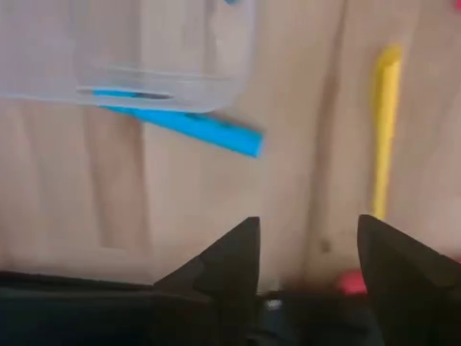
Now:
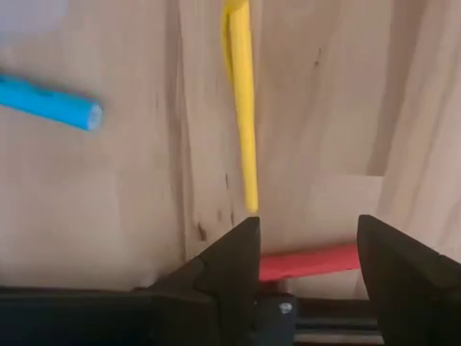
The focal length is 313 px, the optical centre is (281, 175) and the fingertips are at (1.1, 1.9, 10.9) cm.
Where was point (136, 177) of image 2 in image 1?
[279, 198]
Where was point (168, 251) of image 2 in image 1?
[293, 261]
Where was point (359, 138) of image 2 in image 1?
out of view
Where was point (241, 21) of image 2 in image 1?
[392, 74]
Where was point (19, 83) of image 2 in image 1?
[212, 120]
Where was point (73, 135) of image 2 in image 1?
[240, 160]
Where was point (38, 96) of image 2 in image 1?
[223, 130]
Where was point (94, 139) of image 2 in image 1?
[256, 164]
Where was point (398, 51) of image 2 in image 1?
out of view
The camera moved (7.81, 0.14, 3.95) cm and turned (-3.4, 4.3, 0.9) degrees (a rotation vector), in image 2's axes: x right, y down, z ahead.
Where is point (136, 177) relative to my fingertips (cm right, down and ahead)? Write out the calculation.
In image 1: (279, 198)
Lens distortion: small
Without the rotation = (279, 198) rotated by (3.4, -4.3, -0.9) degrees = (256, 180)
Disparity in x = 256 − 136 = 120 px
Pixels from centre = 256 − 281 = -25 px
Depth = (focal length × move right − pixels from centre × move ahead) ÷ disparity = (313 × 7.81 − (-25) × 3.95) ÷ 120 = (2444.53 − (-98.75)) ÷ 120 = 2543.28 ÷ 120 = 21.2 cm
Right of the camera = (x − centre x) × depth ÷ focal length = (136 − 281) × 21.2 ÷ 313 = -9.8 cm
Down from the camera = (y − centre y) × depth ÷ focal length = (177 − 175) × 21.2 ÷ 313 = 0.1 cm
From the fingertips = (right, down, depth) − fingertips = (-9.8, 0.1, 21.2) − (1.1, 1.9, 10.9) = (-10.9, -1.8, 10.3) cm
Between the fingers? no
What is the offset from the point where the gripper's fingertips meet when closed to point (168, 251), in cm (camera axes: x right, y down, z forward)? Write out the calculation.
In image 1: (293, 261)
Lens distortion: small
Without the rotation = (293, 261) rotated by (3.4, -4.3, -0.9) degrees = (271, 241)
Disparity in x = 271 − 168 = 103 px
Pixels from centre = 271 − 281 = -10 px
Depth = (focal length × move right − pixels from centre × move ahead) ÷ disparity = (313 × 7.81 − (-10) × 3.95) ÷ 103 = (2444.53 − (-39.5)) ÷ 103 = 2484.03 ÷ 103 = 24.1 cm
Right of the camera = (x − centre x) × depth ÷ focal length = (168 − 281) × 24.1 ÷ 313 = -8.7 cm
Down from the camera = (y − centre y) × depth ÷ focal length = (251 − 175) × 24.1 ÷ 313 = 5.9 cm
From the fingertips = (right, down, depth) − fingertips = (-8.7, 5.9, 24.1) − (1.1, 1.9, 10.9) = (-9.8, 4.0, 13.2) cm
Between the fingers? no
